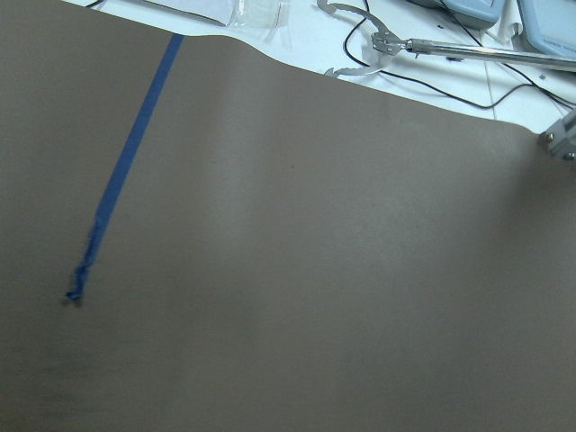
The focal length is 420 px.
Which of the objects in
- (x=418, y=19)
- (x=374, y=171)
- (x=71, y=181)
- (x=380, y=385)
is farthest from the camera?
(x=418, y=19)

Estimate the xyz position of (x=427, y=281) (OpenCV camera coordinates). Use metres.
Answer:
(0.102, 0.046, 0.308)

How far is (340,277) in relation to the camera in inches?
11.56

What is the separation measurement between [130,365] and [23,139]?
0.580 ft

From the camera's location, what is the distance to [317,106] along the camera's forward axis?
1.218 ft

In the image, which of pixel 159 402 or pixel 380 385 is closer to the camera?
pixel 159 402

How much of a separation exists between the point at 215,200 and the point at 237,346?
4.12 inches

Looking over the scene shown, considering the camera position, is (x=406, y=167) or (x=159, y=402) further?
(x=406, y=167)

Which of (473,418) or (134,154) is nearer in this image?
(473,418)

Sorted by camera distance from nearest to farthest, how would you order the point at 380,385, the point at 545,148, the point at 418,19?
the point at 380,385 < the point at 545,148 < the point at 418,19

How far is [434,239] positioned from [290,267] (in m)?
0.12

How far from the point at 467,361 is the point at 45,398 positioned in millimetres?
257

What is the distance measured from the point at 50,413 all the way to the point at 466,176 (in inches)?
13.76

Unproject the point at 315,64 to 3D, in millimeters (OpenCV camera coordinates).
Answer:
(36, -205, 557)

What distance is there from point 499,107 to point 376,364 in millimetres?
486

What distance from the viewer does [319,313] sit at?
0.908ft

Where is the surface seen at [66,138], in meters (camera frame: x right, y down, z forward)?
(-0.159, -0.057, 0.298)

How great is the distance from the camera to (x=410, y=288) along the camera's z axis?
0.30 meters

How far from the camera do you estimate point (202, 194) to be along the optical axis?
0.30 m

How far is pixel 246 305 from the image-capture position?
0.881 ft

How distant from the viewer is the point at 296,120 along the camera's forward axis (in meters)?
0.36

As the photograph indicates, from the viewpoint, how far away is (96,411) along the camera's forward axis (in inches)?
8.73

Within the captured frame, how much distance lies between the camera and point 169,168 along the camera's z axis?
1.002ft
